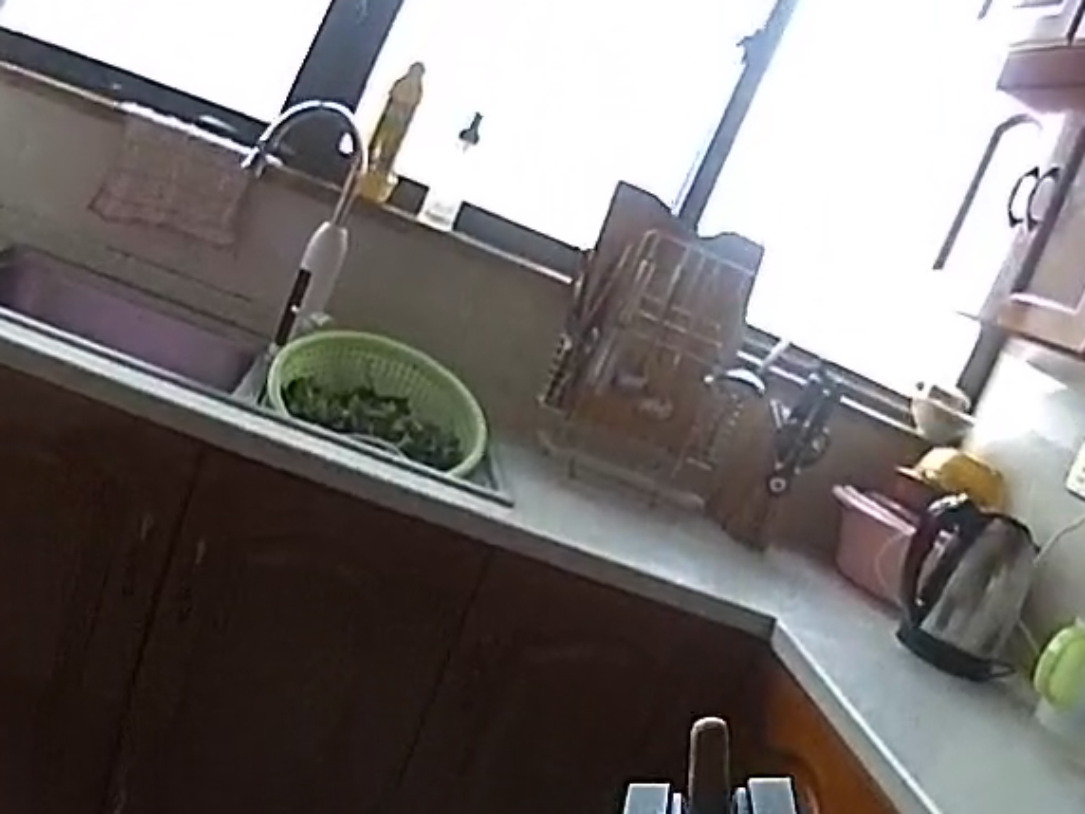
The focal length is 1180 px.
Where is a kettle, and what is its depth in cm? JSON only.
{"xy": [966, 575], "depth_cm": 157.9}
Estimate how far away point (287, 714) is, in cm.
132.8
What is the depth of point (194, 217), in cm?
163.0
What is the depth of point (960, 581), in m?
1.579
